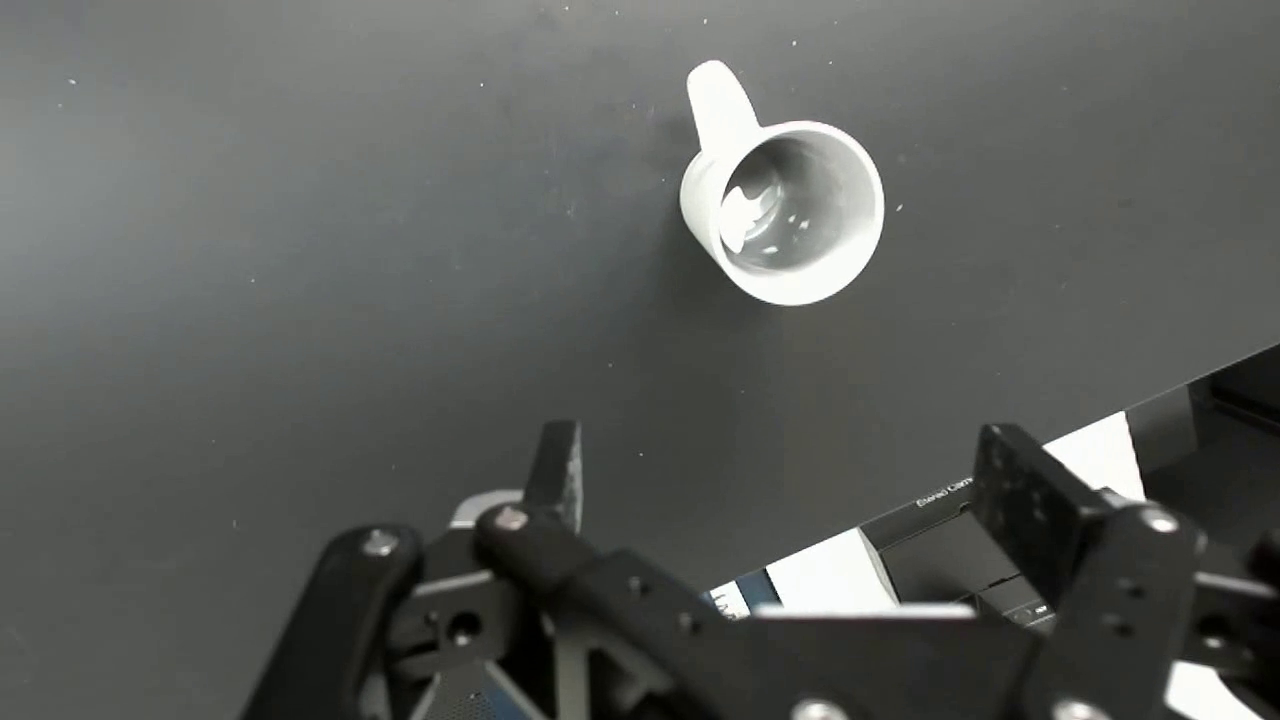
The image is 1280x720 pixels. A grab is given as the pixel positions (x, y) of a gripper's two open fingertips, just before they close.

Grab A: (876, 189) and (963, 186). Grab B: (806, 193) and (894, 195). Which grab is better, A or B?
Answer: B

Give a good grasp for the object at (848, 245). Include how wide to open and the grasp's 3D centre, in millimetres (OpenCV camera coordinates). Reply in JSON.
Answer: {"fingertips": [[733, 206], [893, 176]], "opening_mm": 85, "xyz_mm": [87, -88, 375]}

